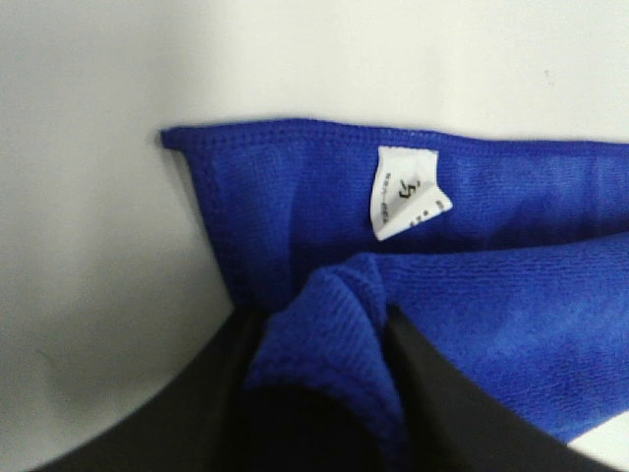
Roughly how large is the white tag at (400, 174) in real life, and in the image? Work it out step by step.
Physical size ≈ 2.3 cm
Opposite edges: (393, 146), (414, 225)
Size in pixels = √((414 − 393)² + (225 − 146)²) = 82 px
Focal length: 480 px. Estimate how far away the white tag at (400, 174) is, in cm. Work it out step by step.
Depth = focal length × physical size / size in pixels = 480 × 2.3 / 82 = 13.5 cm
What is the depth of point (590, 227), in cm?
19.1
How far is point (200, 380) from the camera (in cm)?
8.5
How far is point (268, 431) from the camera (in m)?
0.10
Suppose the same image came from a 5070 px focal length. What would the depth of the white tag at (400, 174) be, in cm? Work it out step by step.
Depth = focal length × physical size / size in pixels = 5070 × 2.3 / 82 = 142.2 cm
